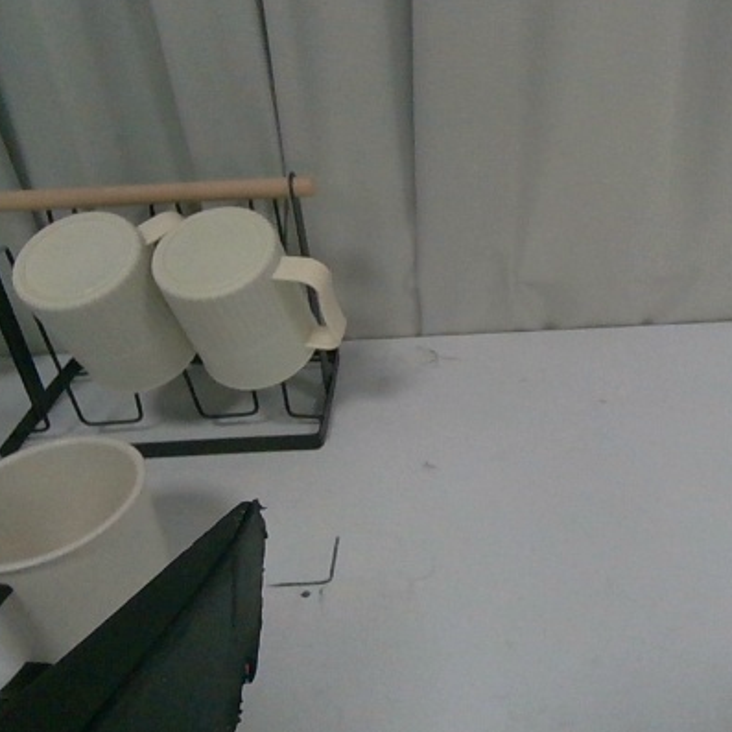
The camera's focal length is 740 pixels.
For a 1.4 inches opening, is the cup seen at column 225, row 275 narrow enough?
No.
